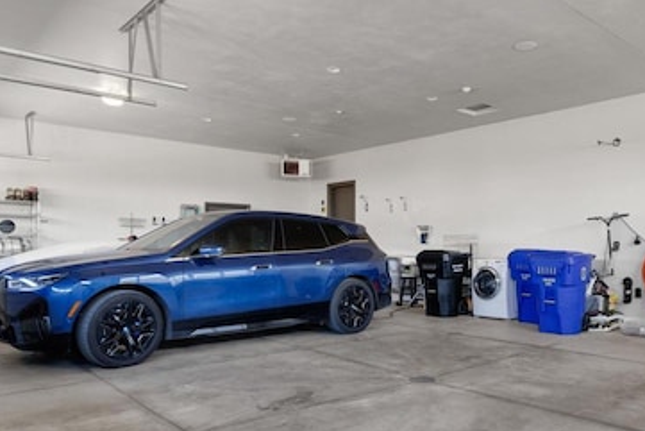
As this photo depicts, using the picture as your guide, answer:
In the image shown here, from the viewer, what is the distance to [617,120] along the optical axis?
609cm

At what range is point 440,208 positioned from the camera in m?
8.45

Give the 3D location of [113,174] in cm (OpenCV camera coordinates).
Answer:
(-343, -65, 915)

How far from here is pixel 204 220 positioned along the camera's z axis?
16.8ft

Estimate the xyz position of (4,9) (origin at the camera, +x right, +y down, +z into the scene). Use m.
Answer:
(-2.45, -1.60, 4.50)

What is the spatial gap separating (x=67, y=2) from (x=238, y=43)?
52.9 inches

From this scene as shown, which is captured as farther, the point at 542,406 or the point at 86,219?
the point at 86,219

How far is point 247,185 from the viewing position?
1052 centimetres

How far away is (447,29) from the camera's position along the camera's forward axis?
4422mm

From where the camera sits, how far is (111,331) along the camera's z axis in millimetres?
4254

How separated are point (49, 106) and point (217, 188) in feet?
10.6

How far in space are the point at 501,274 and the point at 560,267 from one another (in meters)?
1.23

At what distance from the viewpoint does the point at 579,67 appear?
16.7 ft

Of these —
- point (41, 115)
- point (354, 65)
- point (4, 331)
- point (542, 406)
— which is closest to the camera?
point (542, 406)

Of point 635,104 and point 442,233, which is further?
point 442,233

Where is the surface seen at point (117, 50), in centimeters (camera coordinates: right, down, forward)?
(-189, -154, 523)

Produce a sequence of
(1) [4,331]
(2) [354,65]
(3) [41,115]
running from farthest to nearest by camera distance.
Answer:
1. (3) [41,115]
2. (2) [354,65]
3. (1) [4,331]

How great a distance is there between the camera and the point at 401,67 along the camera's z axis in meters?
5.42

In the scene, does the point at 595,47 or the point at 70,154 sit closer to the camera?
the point at 595,47

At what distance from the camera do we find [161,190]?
9.56 metres

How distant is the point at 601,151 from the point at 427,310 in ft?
10.5

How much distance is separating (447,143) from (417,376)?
5548mm

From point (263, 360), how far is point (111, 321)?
4.05ft
